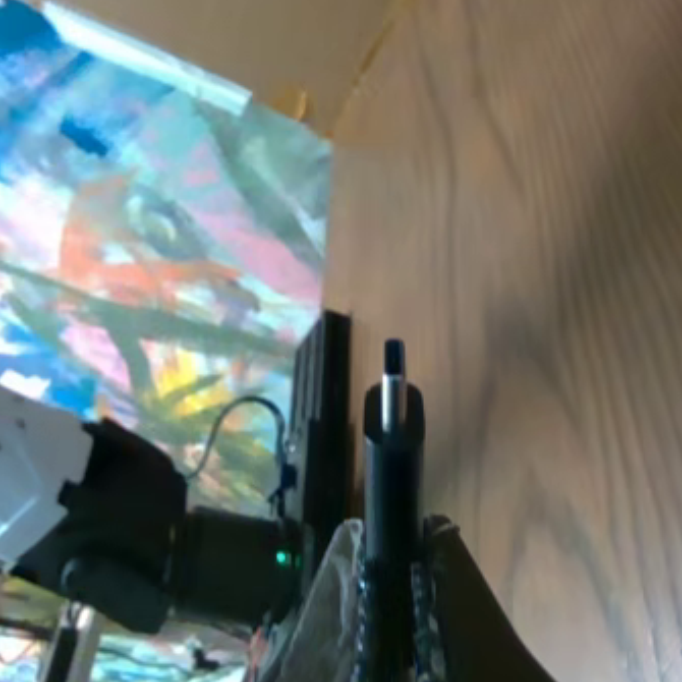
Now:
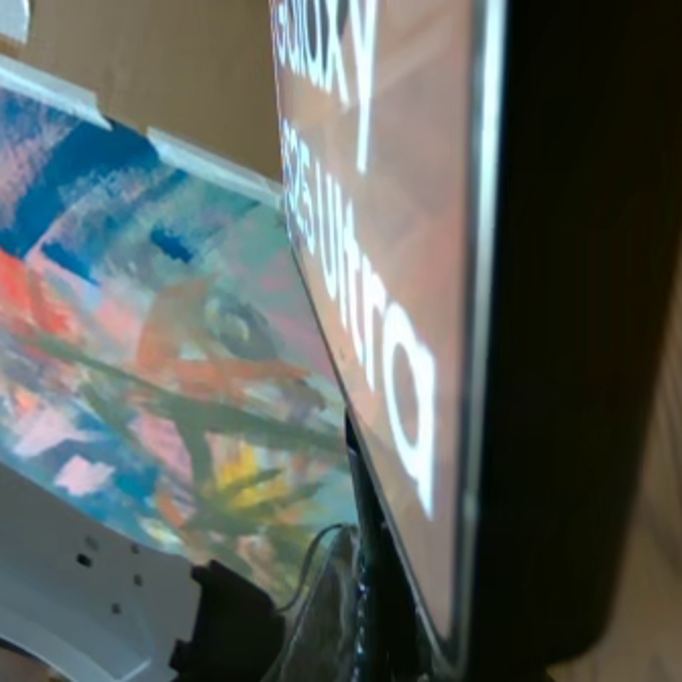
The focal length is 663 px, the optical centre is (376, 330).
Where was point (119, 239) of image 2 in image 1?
[26, 131]
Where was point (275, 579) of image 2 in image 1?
[223, 485]
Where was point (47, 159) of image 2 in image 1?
out of view
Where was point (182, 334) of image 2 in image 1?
[105, 236]
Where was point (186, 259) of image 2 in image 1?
[101, 153]
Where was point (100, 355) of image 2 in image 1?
[21, 261]
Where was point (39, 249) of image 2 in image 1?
out of view
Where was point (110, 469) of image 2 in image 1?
[46, 382]
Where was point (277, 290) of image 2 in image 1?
[201, 184]
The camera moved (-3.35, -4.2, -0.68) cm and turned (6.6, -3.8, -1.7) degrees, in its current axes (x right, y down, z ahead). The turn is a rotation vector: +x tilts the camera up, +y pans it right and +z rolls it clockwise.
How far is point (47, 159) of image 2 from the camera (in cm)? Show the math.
Same point in image 1: out of view, so can't triangulate
Depth ≈ 81.3 cm
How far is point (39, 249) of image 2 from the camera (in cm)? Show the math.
Same point in image 1: out of view, so can't triangulate
Depth ≈ 91.0 cm
